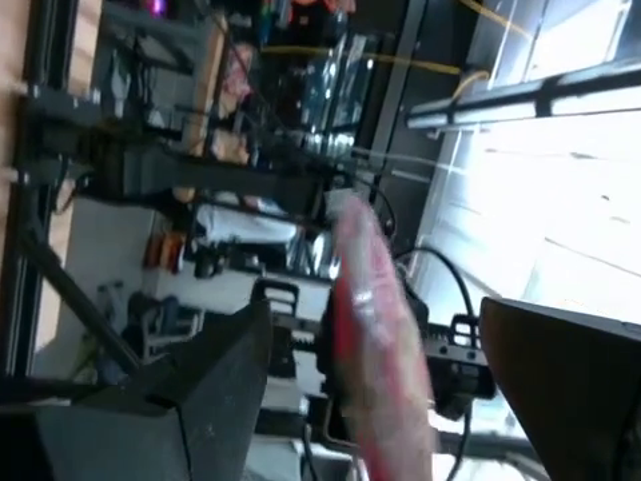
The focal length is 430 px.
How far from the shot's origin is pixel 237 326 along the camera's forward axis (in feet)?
0.29

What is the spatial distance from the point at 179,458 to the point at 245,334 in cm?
2.8

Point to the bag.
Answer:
(363, 267)

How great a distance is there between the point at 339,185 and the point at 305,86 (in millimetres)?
3624

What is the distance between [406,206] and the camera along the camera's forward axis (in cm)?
425.8

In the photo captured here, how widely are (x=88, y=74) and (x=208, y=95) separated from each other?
1.21 meters

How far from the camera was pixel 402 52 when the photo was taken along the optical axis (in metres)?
3.95

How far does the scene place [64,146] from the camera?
1.875 feet

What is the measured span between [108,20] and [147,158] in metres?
1.92

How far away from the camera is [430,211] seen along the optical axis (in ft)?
13.99

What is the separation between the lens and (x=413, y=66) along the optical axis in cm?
398.0

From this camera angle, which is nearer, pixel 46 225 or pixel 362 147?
pixel 46 225

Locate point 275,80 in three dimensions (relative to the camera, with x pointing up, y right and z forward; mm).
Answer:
(1442, -402, 3931)

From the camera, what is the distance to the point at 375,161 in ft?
13.55

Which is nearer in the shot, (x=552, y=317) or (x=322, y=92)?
(x=552, y=317)

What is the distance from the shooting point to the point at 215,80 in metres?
1.85

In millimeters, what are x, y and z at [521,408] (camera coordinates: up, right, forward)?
(-35, 42, 88)

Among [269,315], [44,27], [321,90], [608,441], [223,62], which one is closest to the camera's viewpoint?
[608,441]
